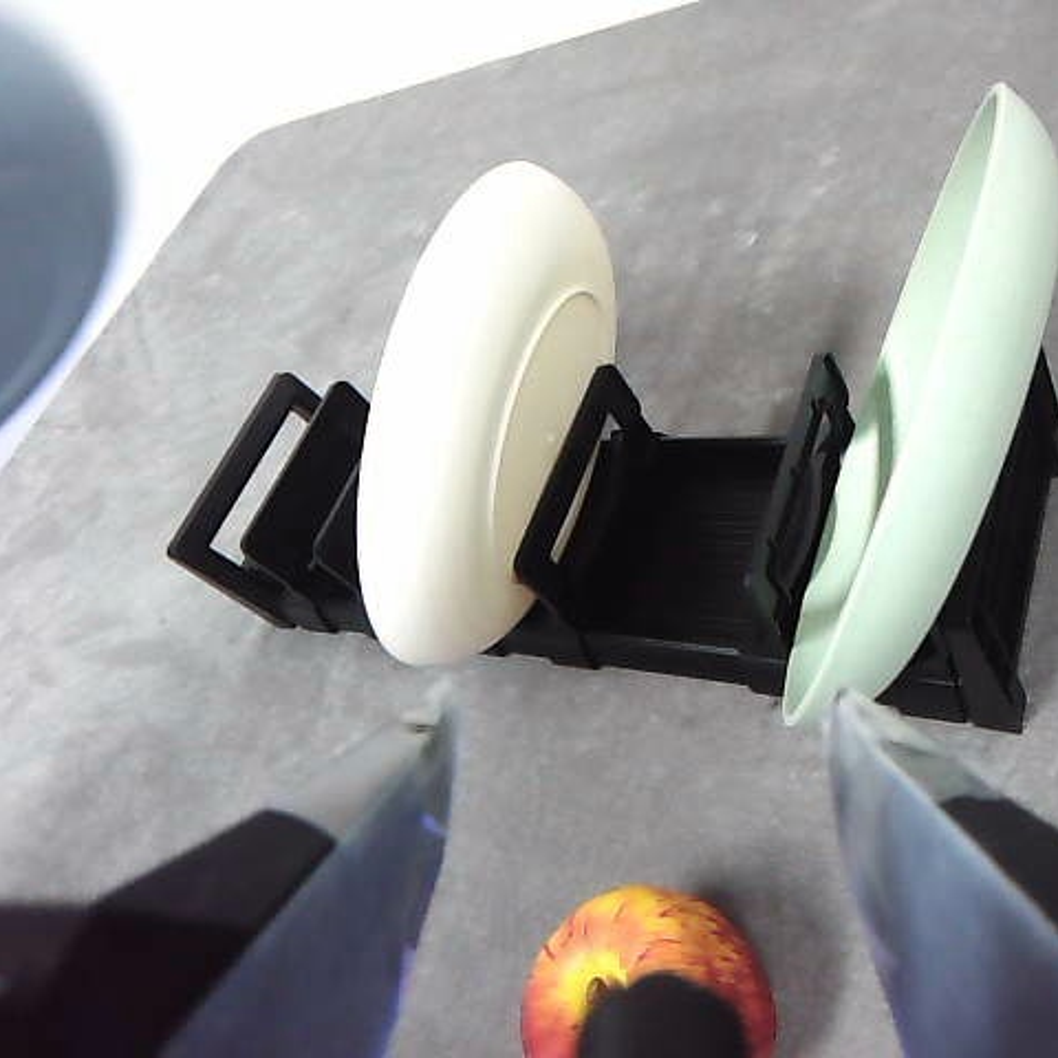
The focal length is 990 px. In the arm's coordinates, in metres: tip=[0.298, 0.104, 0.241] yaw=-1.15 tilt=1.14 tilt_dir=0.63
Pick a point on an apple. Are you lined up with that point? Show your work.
Apple: at (631, 935)
Where the gripper would land if lowered vertically: below the image
Offset right in the image ≈ -0.077 m
Offset up in the image ≈ 0.034 m
Image right, in the arm's axes = (cos(yaw), sin(yaw)) = (cos(-1.15), sin(-1.15)) = (0.408, -0.913)
Image up, in the arm's axes = (-sin(yaw), cos(yaw)) = (0.913, 0.408)
Move = offset right × image right + offset up × image up = -0.077 × (0.408, -0.913) + 0.034 × (0.913, 0.408) = (0.000, 0.084) m
Target = tip + move = (0.298, 0.104) + (0.000, 0.084) = (0.298, 0.188) m
Length of the move = √(0.000² + 0.084²) = 0.084 m
Lined up (within 0.02 m)? 0.084 ≥ 0.02, so no
